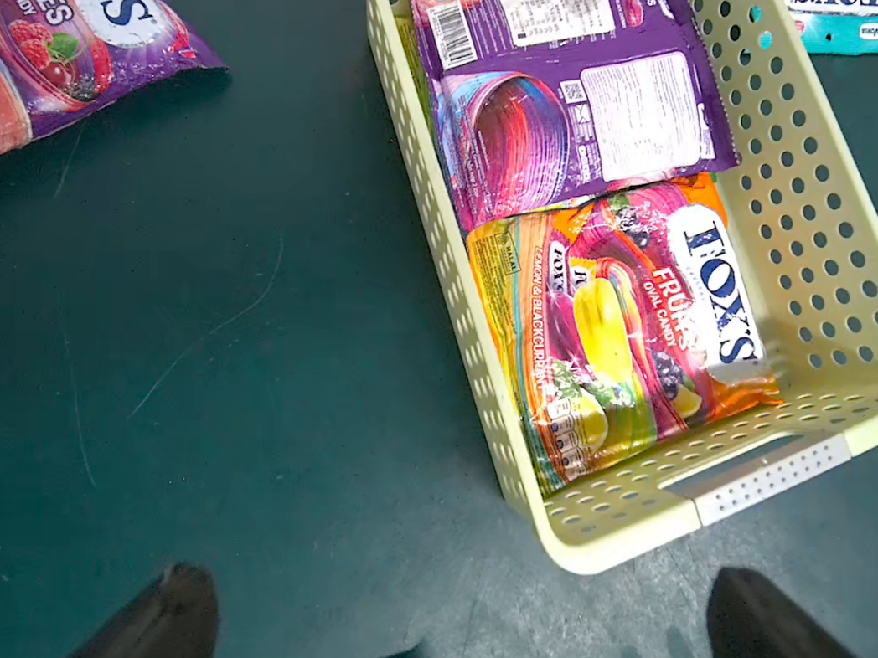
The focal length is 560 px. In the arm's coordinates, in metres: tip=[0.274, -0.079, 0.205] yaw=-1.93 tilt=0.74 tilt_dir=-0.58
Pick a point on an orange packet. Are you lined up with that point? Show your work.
Orange packet: pixel (625, 319)
Going straight down, the gripper lands at: (385, 493)
Gap right in the picture ≈ 0.122 m
Gap up in the picture ≈ 0.082 m
Picture right, in the arm's axes = (cos(yaw), sin(yaw)) = (cos(-1.93), sin(-1.93)) = (-0.352, -0.936)
Picture up, in the arm's axes = (-sin(yaw), cos(yaw)) = (0.936, -0.352)
Move = gap right × picture right + gap up × picture up = 0.122 × (-0.352, -0.936) + 0.082 × (0.936, -0.352) = (0.034, -0.143) m
Target = tip + move = (0.274, -0.079) + (0.034, -0.143) = (0.308, -0.222) m
Distance to move = √(0.034² + (-0.143)²) = 0.147 m
Lined up (within 0.02 m)? 0.147 ≥ 0.02, so no
